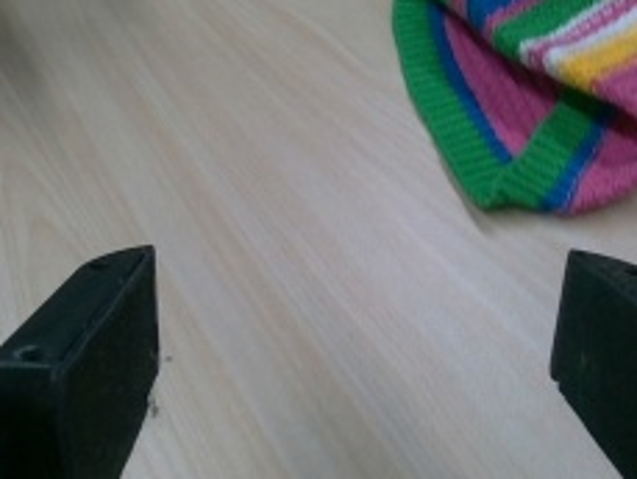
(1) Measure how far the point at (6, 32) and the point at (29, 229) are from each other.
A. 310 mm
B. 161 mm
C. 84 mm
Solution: B
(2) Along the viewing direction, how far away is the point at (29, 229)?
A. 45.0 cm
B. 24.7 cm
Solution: B
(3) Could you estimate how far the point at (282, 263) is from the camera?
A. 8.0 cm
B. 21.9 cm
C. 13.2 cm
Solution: B
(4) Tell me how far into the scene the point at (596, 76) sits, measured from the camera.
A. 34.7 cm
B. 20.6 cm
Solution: B
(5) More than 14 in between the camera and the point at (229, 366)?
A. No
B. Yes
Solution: A
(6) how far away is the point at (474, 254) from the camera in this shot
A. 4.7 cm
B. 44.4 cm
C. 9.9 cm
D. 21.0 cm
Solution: D
